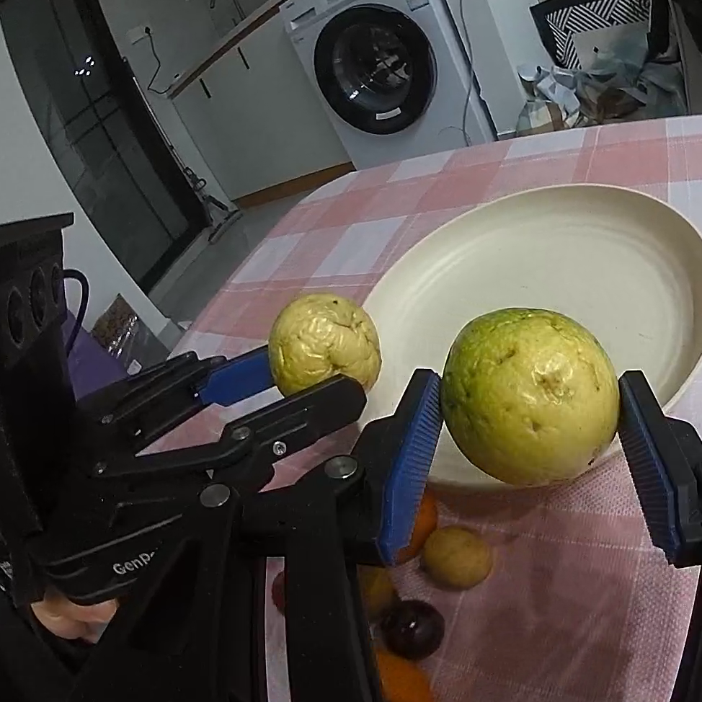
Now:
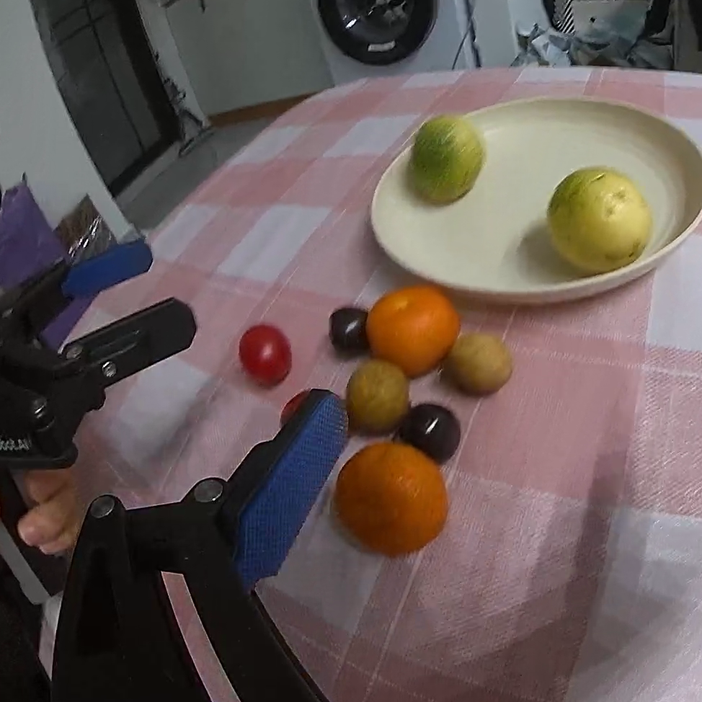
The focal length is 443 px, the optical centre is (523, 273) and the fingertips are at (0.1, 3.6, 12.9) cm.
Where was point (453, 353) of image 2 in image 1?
[425, 558]
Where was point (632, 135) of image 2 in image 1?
[628, 224]
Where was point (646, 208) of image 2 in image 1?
[603, 387]
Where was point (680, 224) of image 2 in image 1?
[691, 343]
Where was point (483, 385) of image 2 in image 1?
[462, 583]
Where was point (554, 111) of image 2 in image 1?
[540, 206]
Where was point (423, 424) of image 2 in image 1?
[400, 629]
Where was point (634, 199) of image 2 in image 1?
[582, 379]
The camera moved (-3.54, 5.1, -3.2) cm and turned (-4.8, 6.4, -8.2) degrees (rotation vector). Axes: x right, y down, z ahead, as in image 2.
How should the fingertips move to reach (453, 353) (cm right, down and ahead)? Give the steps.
In image 1: (425, 558)
Lens distortion: too large to triangulate
Depth by eye ≈ 16.8 cm
Right of the camera = (x − centre x) × depth ÷ focal length = (453 − 523) × 16.8 ÷ 443 = -2.7 cm
Down from the camera = (y − centre y) × depth ÷ focal length = (353 − 273) × 16.8 ÷ 443 = 3.0 cm
Offset = (right, down, depth) − fingertips = (-2.7, 3.0, 16.8) − (0.1, 3.6, 12.9) = (-2.8, -0.6, 3.9) cm
If I closed now, would that point be between the fingertips? no
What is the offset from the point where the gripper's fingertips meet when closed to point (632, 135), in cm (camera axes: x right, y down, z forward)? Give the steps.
In image 1: (628, 224)
Lens distortion: too large to triangulate
Depth by eye ≈ 28.0 cm
Right of the camera ≈ 7.3 cm
Down from the camera ≈ -9.3 cm
Offset = (right, down, depth) − fingertips = (7.3, -9.3, 28.0) − (0.1, 3.6, 12.9) = (7.2, -12.9, 15.1) cm
If I closed now, would that point be between the fingertips? no
